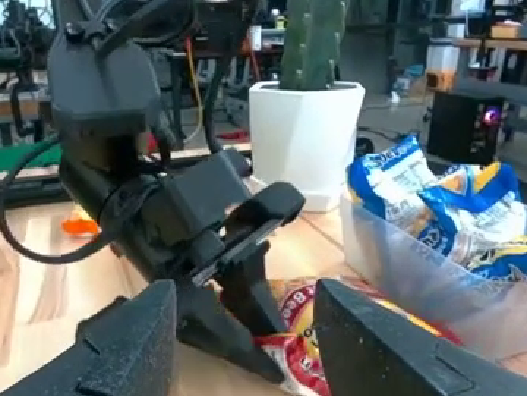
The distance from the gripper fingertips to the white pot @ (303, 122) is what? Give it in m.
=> 0.442 meters.
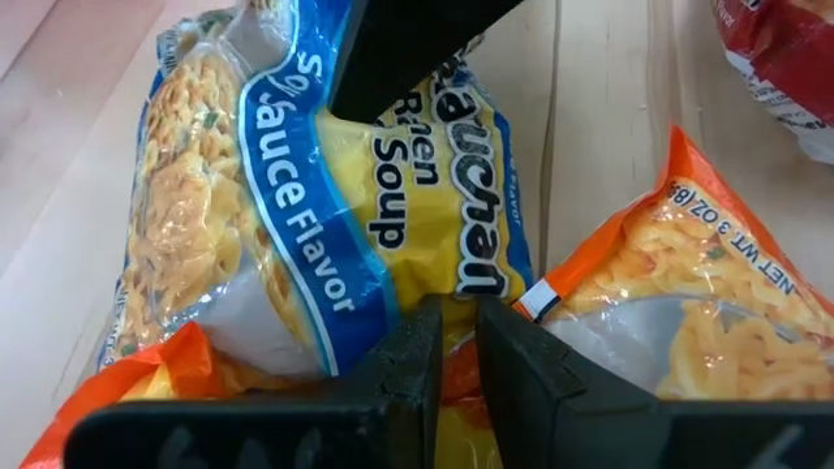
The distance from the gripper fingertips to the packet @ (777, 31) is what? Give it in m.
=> 0.108 meters.
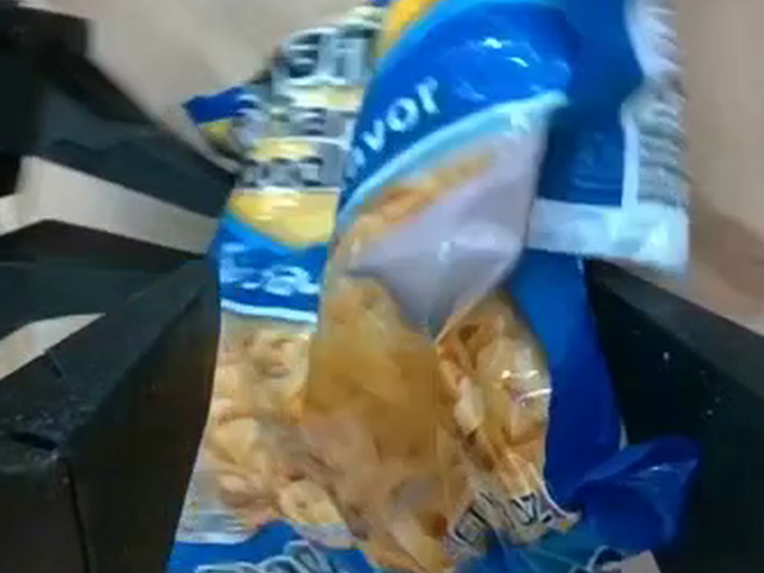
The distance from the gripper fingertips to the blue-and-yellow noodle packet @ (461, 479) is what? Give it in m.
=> 0.024 meters.
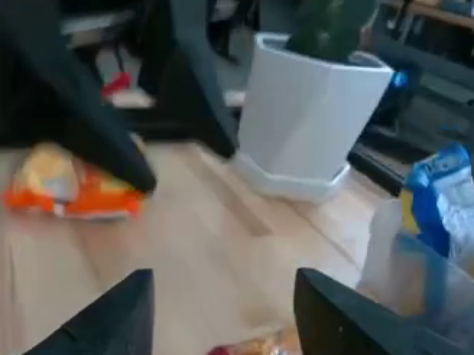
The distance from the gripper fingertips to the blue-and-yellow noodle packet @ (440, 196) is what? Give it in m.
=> 0.253 meters.
